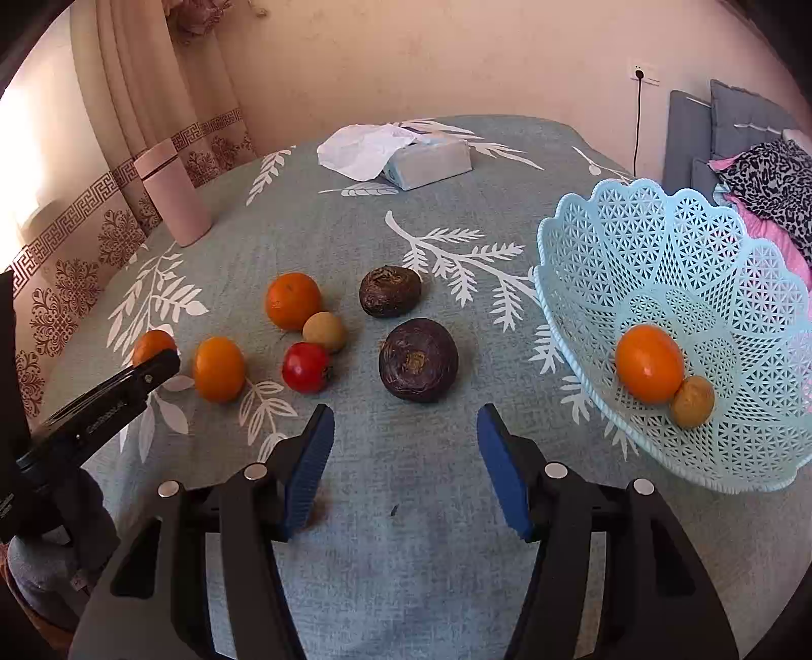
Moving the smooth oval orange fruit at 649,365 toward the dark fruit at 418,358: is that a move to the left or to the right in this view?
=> left
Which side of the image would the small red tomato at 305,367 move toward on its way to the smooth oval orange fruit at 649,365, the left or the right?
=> right
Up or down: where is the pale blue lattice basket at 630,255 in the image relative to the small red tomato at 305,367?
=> up
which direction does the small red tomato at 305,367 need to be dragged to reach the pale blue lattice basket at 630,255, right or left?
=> right
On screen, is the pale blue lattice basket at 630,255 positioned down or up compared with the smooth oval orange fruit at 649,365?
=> up
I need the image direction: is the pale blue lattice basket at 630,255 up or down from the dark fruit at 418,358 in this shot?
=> up
